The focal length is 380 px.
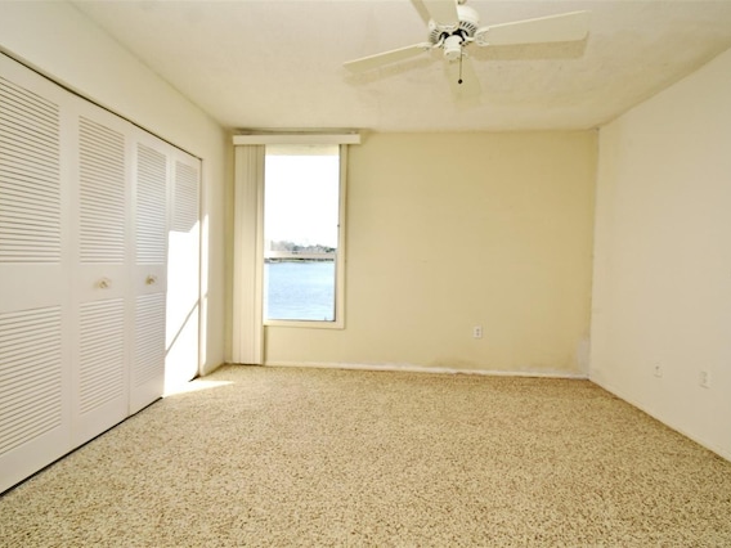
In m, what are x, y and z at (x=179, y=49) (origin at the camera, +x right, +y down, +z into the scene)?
(-1.17, -1.41, 2.40)

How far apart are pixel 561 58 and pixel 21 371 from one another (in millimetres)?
3475

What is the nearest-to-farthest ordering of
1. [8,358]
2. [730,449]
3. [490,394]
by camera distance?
[8,358] < [730,449] < [490,394]

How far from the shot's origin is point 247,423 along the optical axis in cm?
261

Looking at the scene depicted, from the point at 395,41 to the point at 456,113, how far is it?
4.11ft

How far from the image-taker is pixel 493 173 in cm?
382

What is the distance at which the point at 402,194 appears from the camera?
391 centimetres

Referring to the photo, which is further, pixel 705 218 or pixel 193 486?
pixel 705 218

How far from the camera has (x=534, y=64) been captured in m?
2.51

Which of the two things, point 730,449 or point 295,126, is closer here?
point 730,449

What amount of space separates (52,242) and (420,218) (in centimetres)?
294

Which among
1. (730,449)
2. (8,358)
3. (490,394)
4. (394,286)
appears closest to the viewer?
(8,358)

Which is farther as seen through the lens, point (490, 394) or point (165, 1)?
point (490, 394)

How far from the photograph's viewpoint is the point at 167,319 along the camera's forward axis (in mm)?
3076

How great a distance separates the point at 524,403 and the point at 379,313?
62.2 inches

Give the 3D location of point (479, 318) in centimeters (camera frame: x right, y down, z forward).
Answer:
(116, 45, 388)

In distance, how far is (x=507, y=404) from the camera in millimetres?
3051

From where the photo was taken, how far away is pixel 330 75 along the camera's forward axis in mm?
2711

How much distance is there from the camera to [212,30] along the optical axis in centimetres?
220

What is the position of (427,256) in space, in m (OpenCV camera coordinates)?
(0.64, -0.18, 3.91)

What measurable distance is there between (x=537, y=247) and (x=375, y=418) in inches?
92.8

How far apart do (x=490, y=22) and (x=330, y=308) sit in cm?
285

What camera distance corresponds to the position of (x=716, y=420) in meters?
2.33
